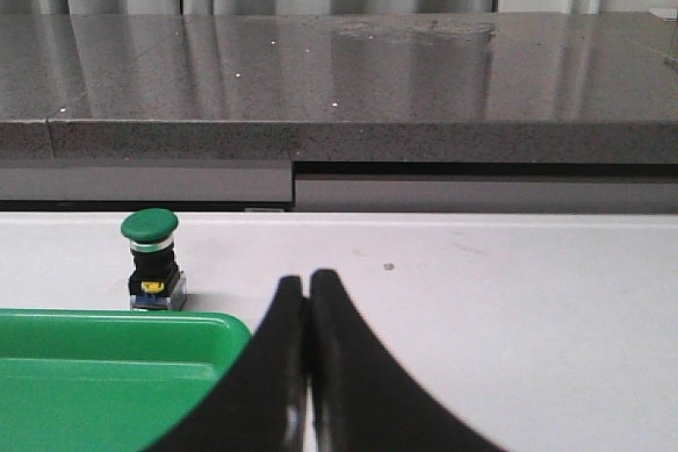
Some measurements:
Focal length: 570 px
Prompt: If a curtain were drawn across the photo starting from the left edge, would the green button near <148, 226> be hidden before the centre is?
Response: yes

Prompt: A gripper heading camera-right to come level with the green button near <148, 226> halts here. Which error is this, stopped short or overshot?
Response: overshot

